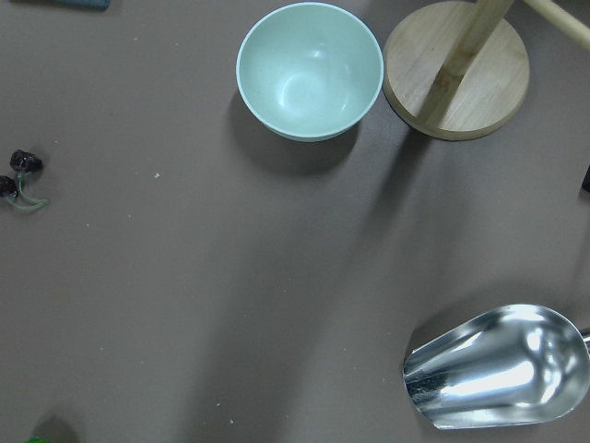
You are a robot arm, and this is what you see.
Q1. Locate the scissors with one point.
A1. Scissors not visible.

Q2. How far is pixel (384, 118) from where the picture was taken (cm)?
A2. 43.8 cm.

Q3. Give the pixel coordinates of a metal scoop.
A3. (498, 370)

